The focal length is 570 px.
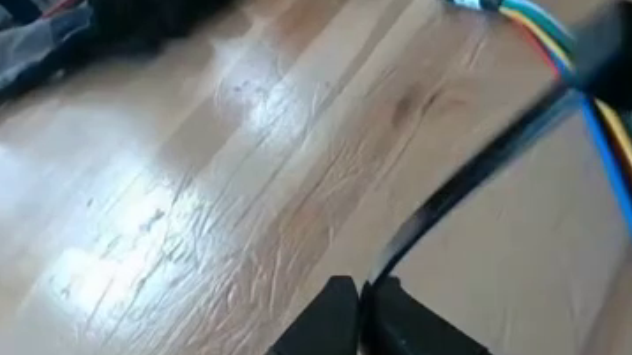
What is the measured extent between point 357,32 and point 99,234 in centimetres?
15.9

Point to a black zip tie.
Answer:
(615,52)

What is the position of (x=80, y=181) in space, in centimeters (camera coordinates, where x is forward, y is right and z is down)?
(30.2, -12.6, 0.2)

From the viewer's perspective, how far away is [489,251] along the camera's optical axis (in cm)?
16.4

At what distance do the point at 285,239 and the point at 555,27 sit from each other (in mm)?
133

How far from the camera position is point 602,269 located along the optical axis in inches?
5.75

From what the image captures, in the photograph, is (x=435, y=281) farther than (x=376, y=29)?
No

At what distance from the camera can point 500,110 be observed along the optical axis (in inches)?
8.11

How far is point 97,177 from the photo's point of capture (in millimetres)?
295

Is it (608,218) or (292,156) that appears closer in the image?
(608,218)

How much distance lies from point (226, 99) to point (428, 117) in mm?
119

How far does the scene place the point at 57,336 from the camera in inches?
8.45

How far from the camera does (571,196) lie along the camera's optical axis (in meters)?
0.166

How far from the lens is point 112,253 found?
0.239 m

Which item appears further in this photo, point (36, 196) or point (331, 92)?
point (36, 196)

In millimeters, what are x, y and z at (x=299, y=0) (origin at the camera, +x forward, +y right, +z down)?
(355, -10, -107)

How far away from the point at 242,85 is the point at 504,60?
135mm

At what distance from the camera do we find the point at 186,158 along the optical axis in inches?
10.73
